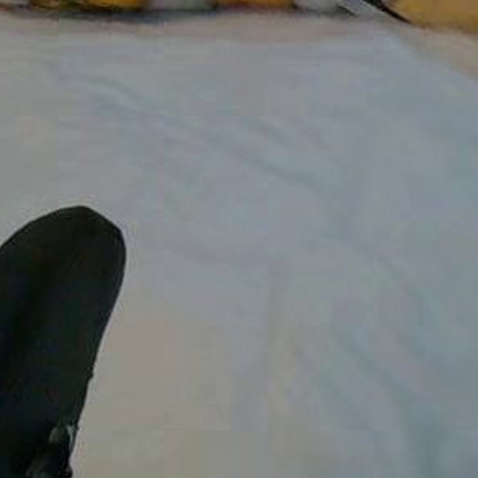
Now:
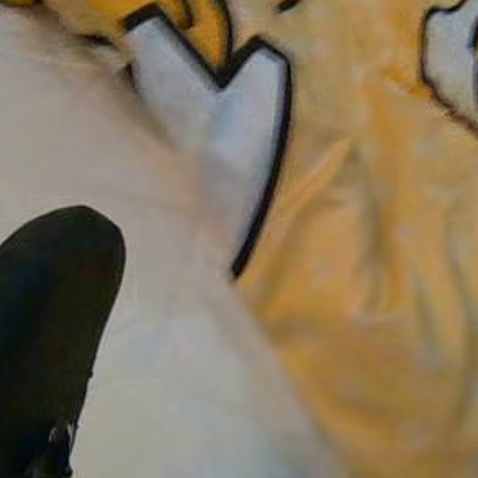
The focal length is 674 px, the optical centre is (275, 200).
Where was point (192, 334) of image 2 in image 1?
[290, 393]
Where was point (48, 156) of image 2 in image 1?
[127, 218]
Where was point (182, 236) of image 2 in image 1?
[270, 292]
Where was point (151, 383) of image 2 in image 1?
[252, 446]
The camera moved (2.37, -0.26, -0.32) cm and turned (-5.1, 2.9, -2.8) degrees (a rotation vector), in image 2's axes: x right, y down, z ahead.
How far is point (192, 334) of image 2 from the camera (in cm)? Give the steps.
Match in image 1: (290, 393)
Lens distortion: small
Without the rotation = (290, 393) rotated by (5.1, -2.9, 2.8) degrees = (248, 329)
Shift in x = 248 − 192 = 56 px
Pixels from centre = 248 − 275 = -27 px
Depth = (focal length × move right − pixels from centre × move ahead) ÷ shift = (674 × 2.37 − (-27) × (-0.32)) ÷ 56 = (1597.38 − 8.64) ÷ 56 = 1588.74 ÷ 56 = 28.4 cm
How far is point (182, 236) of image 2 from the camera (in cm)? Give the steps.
Match in image 1: (270, 292)
Lens distortion: small
Without the rotation = (270, 292) rotated by (5.1, -2.9, 2.8) degrees = (233, 230)
Shift in x = 233 − 182 = 51 px
Pixels from centre = 233 − 275 = -42 px
Depth = (focal length × move right − pixels from centre × move ahead) ÷ shift = (674 × 2.37 − (-42) × (-0.32)) ÷ 51 = (1597.38 − 13.44) ÷ 51 = 1583.94 ÷ 51 = 31.1 cm
